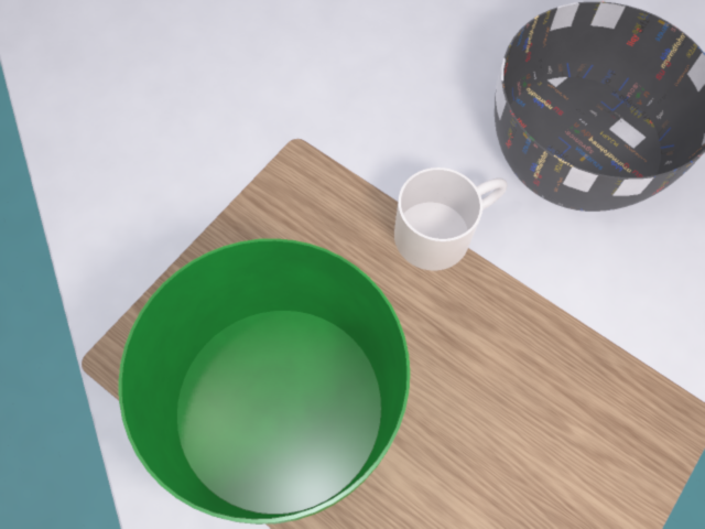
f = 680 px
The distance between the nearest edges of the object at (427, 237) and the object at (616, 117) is 2.3 cm.
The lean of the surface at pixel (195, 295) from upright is 5°.
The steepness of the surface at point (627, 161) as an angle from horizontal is 0°.
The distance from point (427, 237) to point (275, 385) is 19.4 cm.
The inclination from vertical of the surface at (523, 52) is 8°.
